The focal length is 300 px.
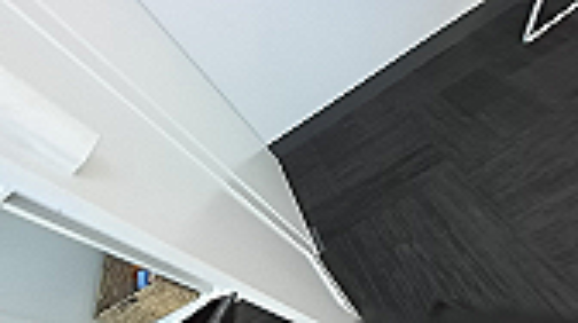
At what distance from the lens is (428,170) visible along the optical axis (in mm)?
1016

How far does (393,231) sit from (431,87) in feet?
2.018

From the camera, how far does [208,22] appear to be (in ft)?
3.096

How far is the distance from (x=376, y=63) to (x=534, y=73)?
20.81 inches

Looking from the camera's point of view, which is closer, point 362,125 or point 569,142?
point 569,142

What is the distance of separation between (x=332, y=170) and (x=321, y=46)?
458 millimetres

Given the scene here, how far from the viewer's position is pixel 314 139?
1.304m

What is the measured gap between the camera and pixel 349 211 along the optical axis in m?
1.041

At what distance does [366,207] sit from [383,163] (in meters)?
0.183

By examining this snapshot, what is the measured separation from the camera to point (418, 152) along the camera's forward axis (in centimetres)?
106.1

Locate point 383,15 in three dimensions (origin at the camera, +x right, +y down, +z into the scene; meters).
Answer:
(0.362, -0.525, 1.054)

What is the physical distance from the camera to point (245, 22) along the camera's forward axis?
968 mm

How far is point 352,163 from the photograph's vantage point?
1145 millimetres

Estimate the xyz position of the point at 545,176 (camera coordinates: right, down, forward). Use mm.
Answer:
(761, 37, 857)

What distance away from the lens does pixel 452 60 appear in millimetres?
1212

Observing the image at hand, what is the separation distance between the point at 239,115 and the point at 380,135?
550mm

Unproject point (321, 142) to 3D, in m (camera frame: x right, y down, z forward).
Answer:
(0.173, -0.092, 1.274)

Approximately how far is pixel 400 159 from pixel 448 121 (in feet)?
0.719

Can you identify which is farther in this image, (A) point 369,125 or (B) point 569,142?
(A) point 369,125

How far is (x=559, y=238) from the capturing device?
76.7 cm
